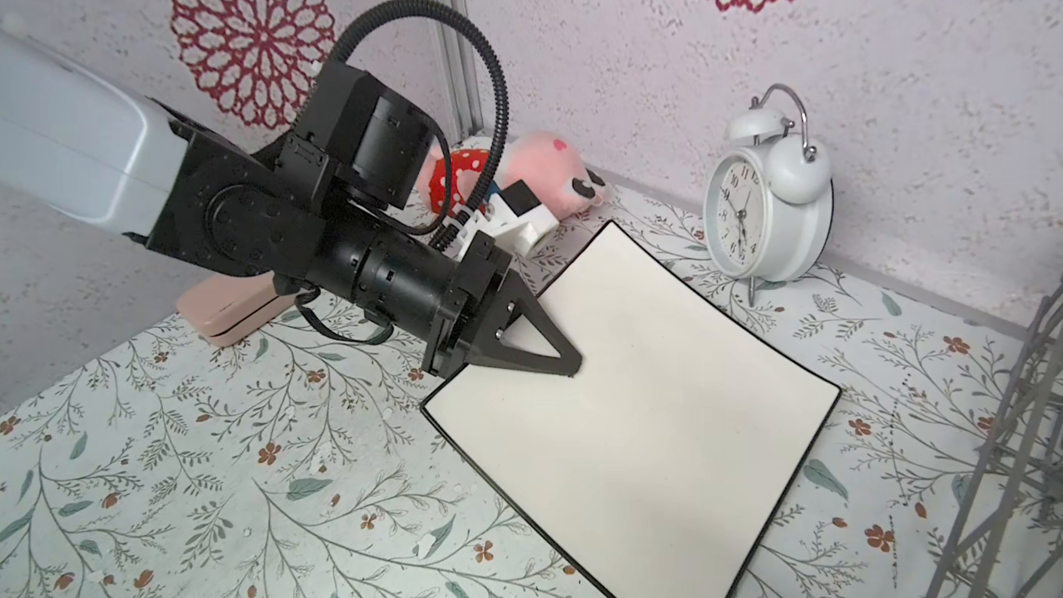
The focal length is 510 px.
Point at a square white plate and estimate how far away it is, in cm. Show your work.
Location: (643, 457)
Opposite edges: (551, 543), (720, 312)
Size in the image = √((720 − 551)² + (543 − 312)²) = 286 px
Real size ≈ 20.9 cm
Distance = focal length × real size / size in the image = 510 × 20.9 / 286 = 37.3 cm
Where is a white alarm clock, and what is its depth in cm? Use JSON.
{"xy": [769, 187], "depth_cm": 38.6}
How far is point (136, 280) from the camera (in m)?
0.55
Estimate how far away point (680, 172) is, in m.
0.60
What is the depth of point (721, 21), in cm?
47.8
